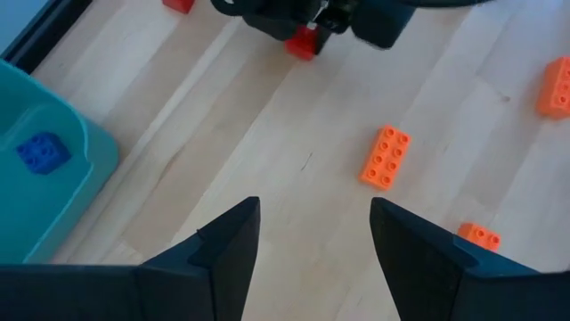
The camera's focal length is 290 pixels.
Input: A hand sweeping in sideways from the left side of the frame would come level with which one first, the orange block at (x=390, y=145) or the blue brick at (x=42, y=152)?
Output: The blue brick.
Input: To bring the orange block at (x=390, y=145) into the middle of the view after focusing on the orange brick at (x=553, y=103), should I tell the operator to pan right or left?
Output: Left.
